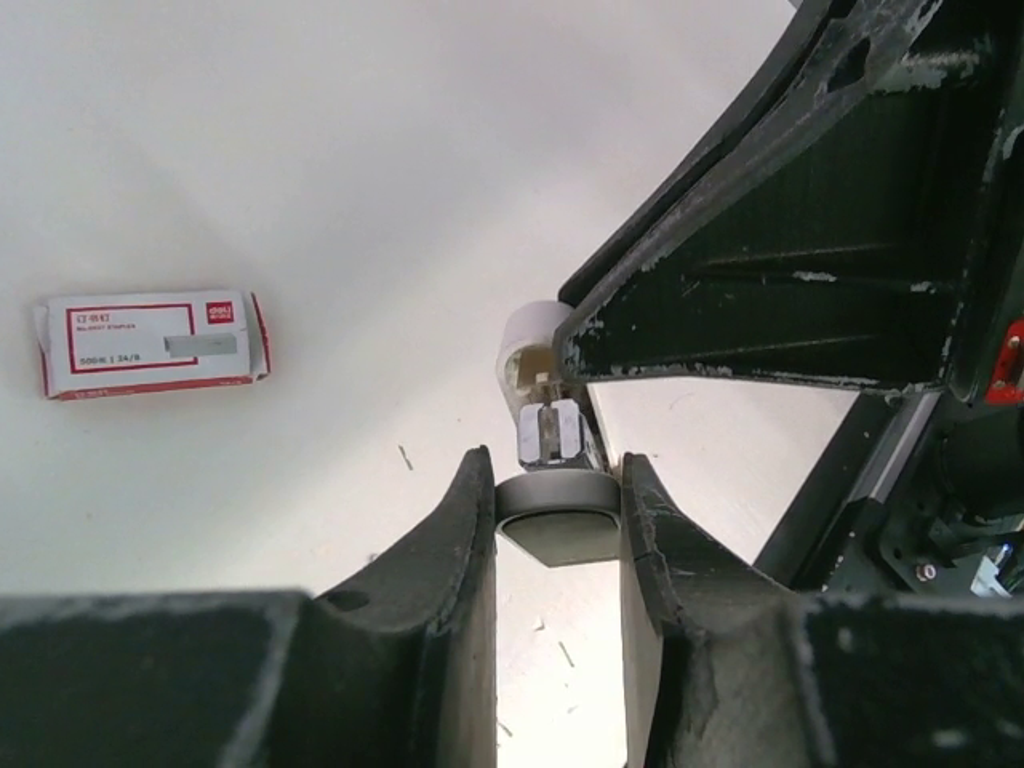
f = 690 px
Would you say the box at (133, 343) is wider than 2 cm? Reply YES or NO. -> YES
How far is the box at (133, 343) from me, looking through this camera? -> 26.8 cm
